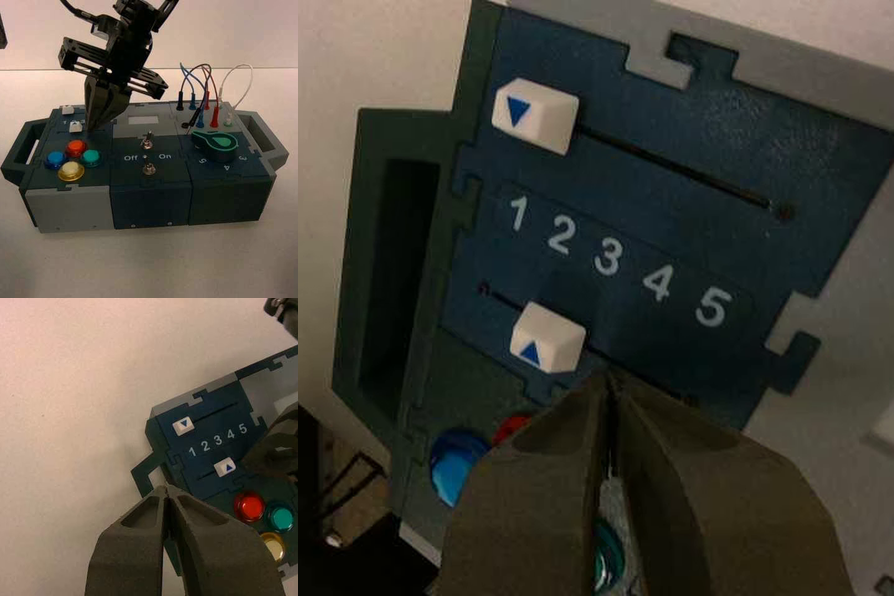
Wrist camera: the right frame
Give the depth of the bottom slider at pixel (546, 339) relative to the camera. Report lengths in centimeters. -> 14.0cm
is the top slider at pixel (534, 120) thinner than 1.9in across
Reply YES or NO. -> YES
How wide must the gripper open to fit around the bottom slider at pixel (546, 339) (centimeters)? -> 2.0cm
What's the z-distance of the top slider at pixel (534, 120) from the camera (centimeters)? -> 12.3cm
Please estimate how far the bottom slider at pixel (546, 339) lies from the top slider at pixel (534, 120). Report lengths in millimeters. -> 55mm
